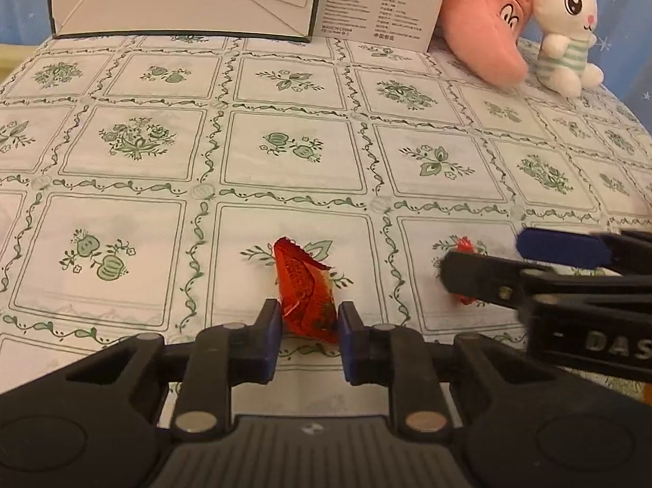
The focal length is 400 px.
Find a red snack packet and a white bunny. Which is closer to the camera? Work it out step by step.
Red snack packet: at (304, 292), depth ~ 15.2 cm
White bunny: at (564, 19), depth ~ 33.8 cm
Compare the depths: 15.2 < 33.8
Answer: red snack packet
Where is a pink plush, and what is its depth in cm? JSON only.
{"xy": [495, 7], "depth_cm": 35.3}
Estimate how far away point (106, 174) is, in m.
0.207
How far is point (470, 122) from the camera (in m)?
0.307
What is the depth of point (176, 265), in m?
0.179
